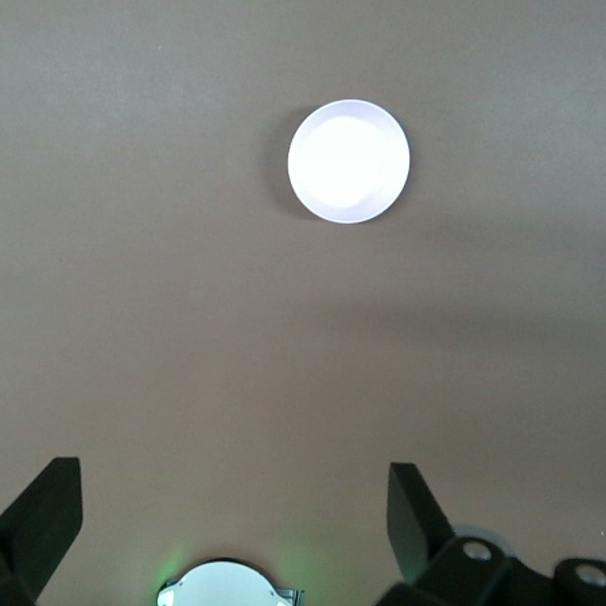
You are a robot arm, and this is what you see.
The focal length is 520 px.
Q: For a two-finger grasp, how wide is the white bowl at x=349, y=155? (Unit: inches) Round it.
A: 5
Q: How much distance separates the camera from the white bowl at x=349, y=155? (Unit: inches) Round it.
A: 22
